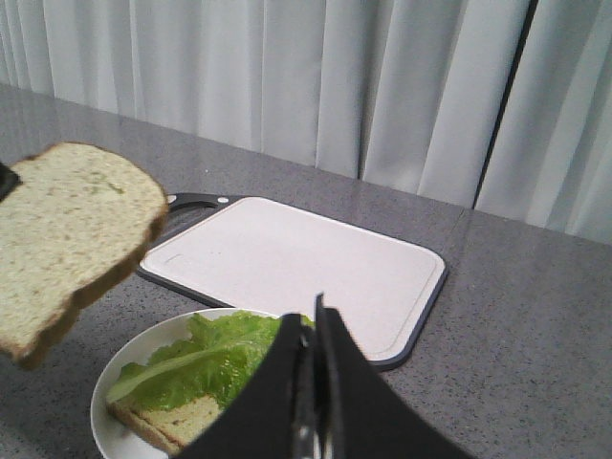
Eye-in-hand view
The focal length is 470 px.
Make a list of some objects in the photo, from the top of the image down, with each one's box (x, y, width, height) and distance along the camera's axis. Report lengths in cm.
white cutting board: [141, 197, 305, 172], 55.8 cm
white plate: [91, 308, 153, 151], 32.1 cm
green lettuce leaf: [106, 311, 174, 98], 35.4 cm

